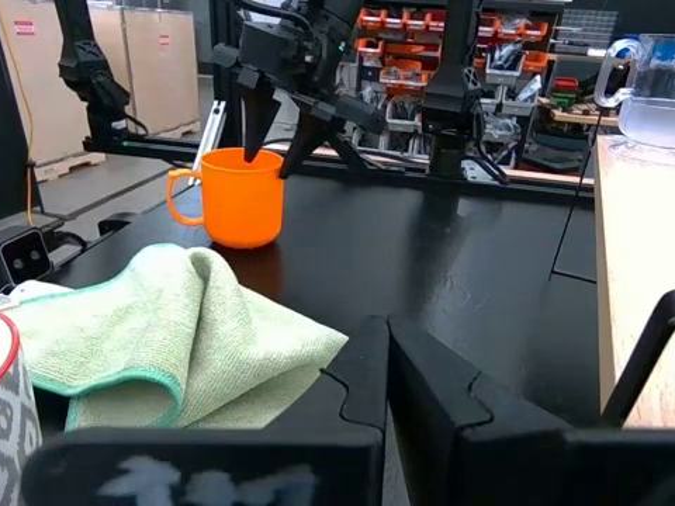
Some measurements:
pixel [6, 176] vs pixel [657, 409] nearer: pixel [657, 409]
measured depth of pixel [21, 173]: 2.53 m
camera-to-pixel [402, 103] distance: 2.26 m
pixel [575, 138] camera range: 2.26 m
